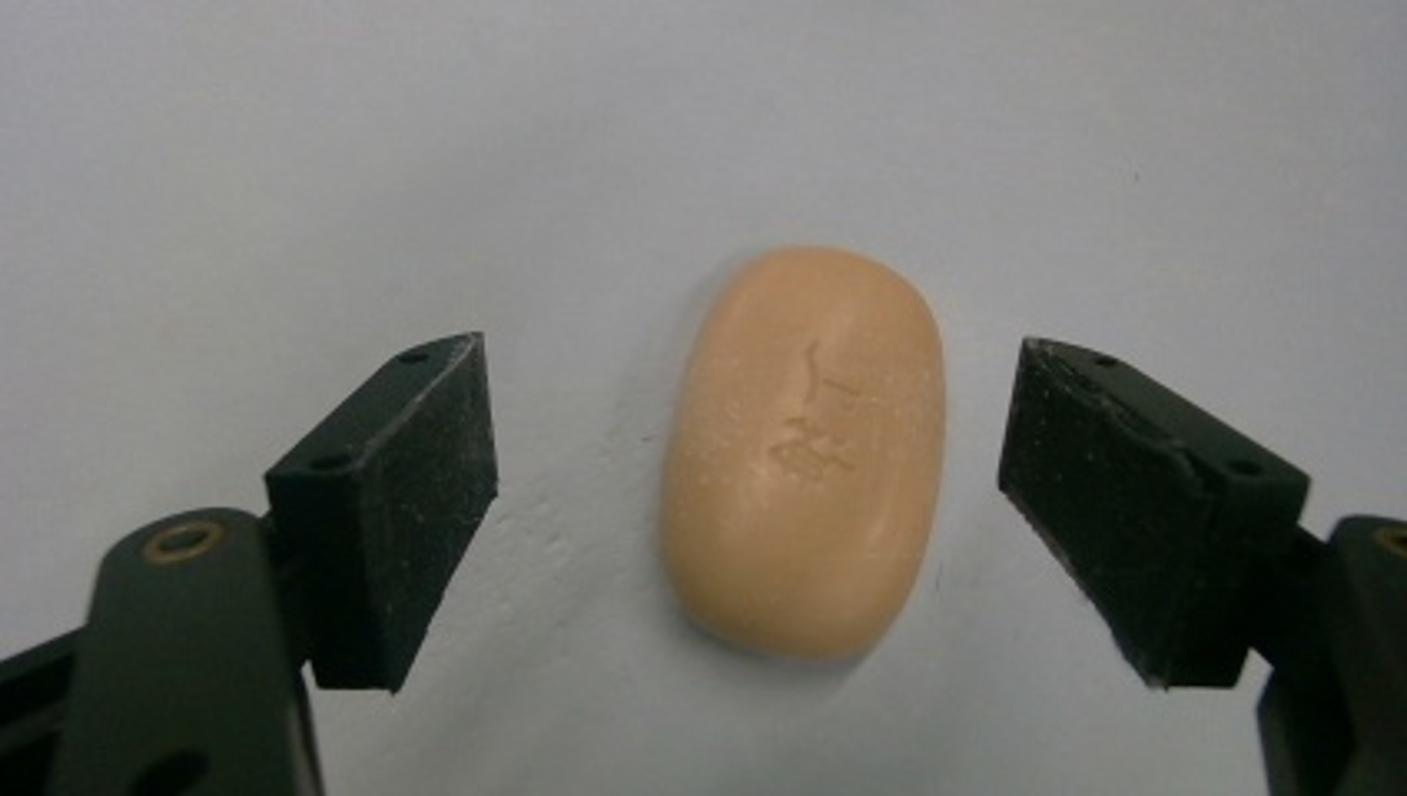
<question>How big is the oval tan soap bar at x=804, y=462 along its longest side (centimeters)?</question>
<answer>Approximately 9 cm.</answer>
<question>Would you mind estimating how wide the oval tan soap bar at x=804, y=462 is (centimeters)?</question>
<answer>6 cm, roughly.</answer>
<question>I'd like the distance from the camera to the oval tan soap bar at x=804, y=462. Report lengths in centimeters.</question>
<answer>The oval tan soap bar at x=804, y=462 sits about 14 cm away.</answer>
